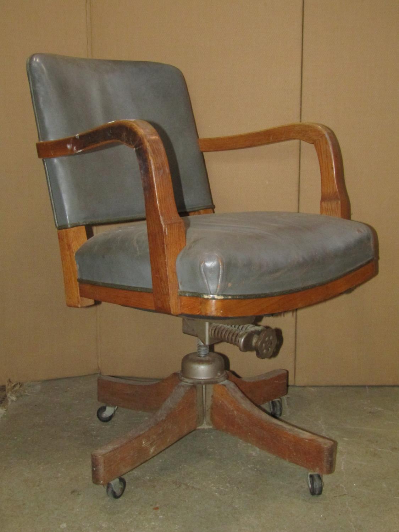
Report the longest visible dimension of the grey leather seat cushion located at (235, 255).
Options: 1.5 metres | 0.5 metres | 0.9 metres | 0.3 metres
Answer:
0.5 metres
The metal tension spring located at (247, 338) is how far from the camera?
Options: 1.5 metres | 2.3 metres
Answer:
1.5 metres
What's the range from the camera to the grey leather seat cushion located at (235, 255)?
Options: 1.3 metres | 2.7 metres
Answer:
1.3 metres
